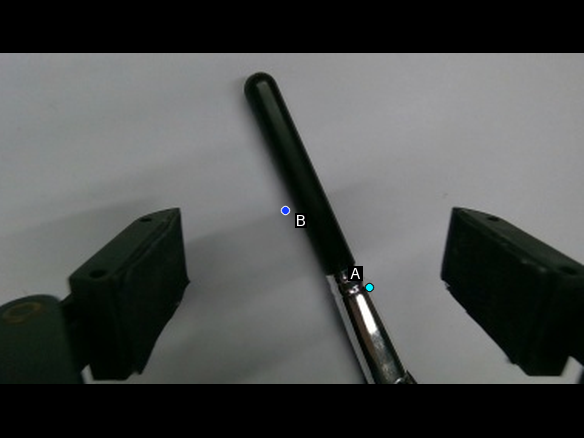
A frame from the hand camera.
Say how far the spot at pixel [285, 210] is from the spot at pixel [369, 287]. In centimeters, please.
~5cm

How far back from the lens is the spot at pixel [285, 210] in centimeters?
~12cm

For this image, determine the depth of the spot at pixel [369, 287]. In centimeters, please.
~13cm

